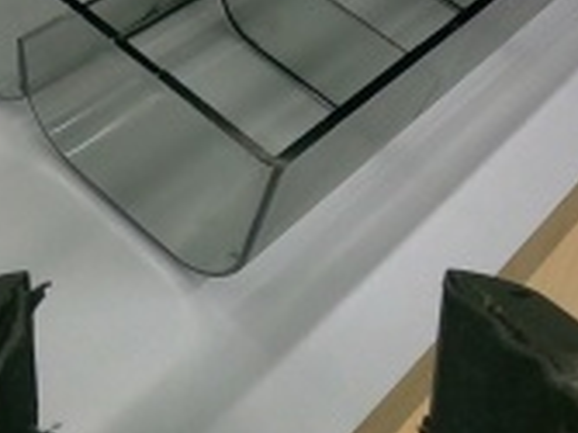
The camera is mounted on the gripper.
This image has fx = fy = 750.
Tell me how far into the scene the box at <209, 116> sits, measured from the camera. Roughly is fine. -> 117 mm
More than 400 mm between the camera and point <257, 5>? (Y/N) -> N
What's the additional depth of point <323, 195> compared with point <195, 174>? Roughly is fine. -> 28 mm
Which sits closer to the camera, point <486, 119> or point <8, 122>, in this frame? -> point <8, 122>
